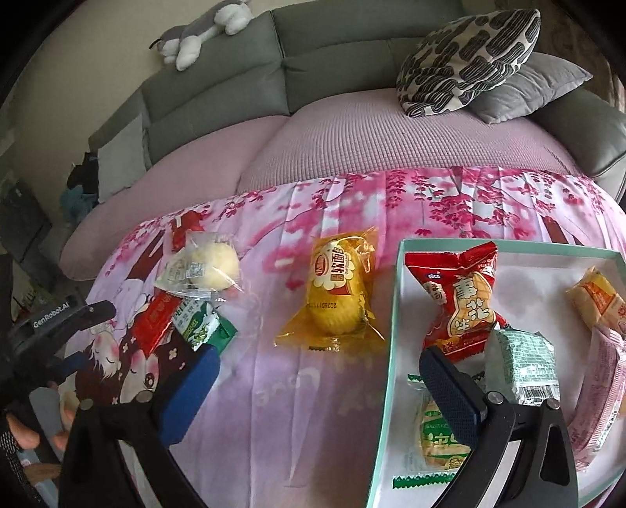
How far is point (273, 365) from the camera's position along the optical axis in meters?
0.18

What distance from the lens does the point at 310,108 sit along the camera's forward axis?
619 millimetres

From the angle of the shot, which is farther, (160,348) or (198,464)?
(160,348)

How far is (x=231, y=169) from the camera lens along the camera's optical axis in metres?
0.50

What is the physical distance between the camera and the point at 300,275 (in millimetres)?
229

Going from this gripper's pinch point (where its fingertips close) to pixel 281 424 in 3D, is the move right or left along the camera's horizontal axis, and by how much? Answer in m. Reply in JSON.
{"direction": "left", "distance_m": 0.028}

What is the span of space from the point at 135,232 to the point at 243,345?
17.16 inches

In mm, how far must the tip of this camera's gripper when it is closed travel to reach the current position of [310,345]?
36

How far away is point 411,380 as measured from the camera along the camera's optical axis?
0.454ft

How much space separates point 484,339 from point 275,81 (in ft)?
3.25

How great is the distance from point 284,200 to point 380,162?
155 millimetres

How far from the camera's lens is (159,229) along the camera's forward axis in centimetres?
37.7

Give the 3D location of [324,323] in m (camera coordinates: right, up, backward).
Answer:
(0.005, -0.032, -0.160)

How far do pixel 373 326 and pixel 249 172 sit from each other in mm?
426

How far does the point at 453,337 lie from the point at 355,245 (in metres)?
0.10

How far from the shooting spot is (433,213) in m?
0.23

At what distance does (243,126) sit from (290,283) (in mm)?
749

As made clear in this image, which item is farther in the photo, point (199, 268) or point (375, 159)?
point (375, 159)

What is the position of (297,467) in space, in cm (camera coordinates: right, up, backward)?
(-1.4, -13.5, -12.9)

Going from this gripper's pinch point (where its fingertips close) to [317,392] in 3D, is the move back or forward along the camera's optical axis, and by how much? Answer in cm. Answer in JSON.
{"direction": "forward", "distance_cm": 3.1}

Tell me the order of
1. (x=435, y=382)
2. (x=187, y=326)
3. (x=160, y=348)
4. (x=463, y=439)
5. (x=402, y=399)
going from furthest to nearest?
(x=160, y=348) > (x=187, y=326) > (x=402, y=399) > (x=435, y=382) > (x=463, y=439)

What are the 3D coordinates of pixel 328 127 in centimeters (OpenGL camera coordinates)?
(2.3, 30.5, -42.6)

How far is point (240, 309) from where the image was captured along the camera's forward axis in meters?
0.23

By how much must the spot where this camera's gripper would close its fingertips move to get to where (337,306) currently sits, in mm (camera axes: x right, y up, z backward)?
(12, 16, -27)

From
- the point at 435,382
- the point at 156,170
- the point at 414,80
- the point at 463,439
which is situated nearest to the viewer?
the point at 463,439

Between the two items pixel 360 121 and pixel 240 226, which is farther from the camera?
pixel 360 121

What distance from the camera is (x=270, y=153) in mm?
443
